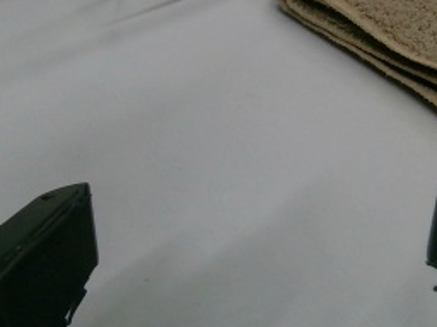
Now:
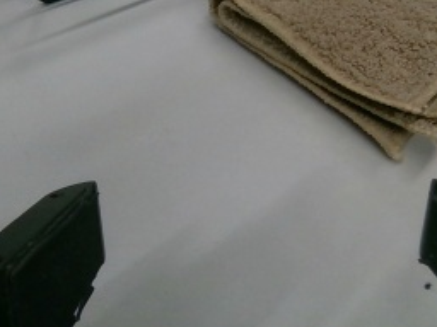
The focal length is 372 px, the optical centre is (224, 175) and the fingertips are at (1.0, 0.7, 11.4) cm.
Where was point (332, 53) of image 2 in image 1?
[394, 30]
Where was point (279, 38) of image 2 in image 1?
[345, 17]
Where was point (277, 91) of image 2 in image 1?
[341, 66]
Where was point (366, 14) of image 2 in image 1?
out of view
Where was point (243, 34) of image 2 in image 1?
[308, 16]
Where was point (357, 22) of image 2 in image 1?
[412, 6]
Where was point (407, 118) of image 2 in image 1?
out of view
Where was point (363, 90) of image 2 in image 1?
[426, 61]
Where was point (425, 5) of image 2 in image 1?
out of view
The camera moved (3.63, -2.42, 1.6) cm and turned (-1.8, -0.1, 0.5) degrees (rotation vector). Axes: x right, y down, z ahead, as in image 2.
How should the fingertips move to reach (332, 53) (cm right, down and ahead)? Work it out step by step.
Same point in image 1: (394, 30)
Lens distortion: small
Without the rotation = (394, 30) rotated by (1.8, 0.1, -0.5) degrees = (396, 15)
Disparity in x = 396 - 332 = 64 px
Pixels from centre = 396 - 224 = 172 px
Depth = (focal length * move right - pixels from centre * move ahead) / disparity = (372 * 3.63 - 172 * 1.6) / 64 = (1350.36 - 275.2) / 64 = 1075.16 / 64 = 16.8 cm
Right of the camera = (x - centre x) * depth / focal length = (332 - 224) * 16.8 / 372 = 4.9 cm
Down from the camera = (y - centre y) * depth / focal length = (53 - 175) * 16.8 / 372 = -5.5 cm
Offset = (right, down, depth) - fingertips = (4.9, -5.5, 16.8) - (1.0, 0.7, 11.4) = (3.9, -6.2, 5.4) cm
Between the fingers? no
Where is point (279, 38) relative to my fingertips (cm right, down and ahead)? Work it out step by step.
Same point in image 1: (345, 17)
Lens distortion: small
Without the rotation = (345, 17) rotated by (1.8, 0.1, -0.5) degrees = (346, 2)
Disparity in x = 346 - 279 = 67 px
Pixels from centre = 346 - 224 = 122 px
Depth = (focal length * move right - pixels from centre * move ahead) / disparity = (372 * 3.63 - 122 * 1.6) / 67 = (1350.36 - 195.2) / 67 = 1155.16 / 67 = 17.2 cm
Right of the camera = (x - centre x) * depth / focal length = (279 - 224) * 17.2 / 372 = 2.5 cm
Down from the camera = (y - centre y) * depth / focal length = (38 - 175) * 17.2 / 372 = -6.3 cm
Offset = (right, down, depth) - fingertips = (2.5, -6.3, 17.2) - (1.0, 0.7, 11.4) = (1.5, -7.0, 5.8) cm
Between the fingers? no
